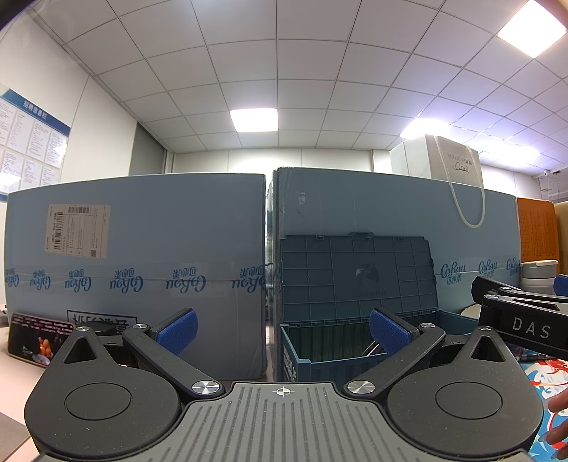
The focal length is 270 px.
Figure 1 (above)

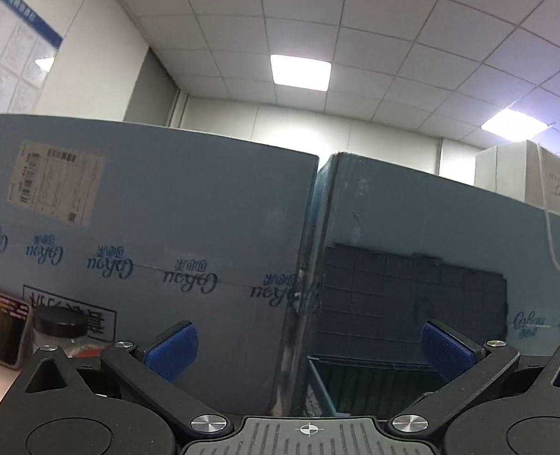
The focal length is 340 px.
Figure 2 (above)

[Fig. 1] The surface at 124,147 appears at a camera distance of 265.8 cm.
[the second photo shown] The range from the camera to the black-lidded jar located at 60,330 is 24.8 cm.
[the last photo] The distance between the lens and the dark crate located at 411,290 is 28.8 cm.
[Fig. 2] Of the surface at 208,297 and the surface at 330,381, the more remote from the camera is the surface at 208,297.
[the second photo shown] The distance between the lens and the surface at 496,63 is 214.1 cm.
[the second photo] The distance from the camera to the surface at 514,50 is 189.2 cm.
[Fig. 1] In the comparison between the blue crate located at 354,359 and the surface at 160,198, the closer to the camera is the blue crate located at 354,359.
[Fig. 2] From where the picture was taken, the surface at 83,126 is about 31.2 cm away.
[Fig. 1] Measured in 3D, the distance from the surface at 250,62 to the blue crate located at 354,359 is 258.4 cm.
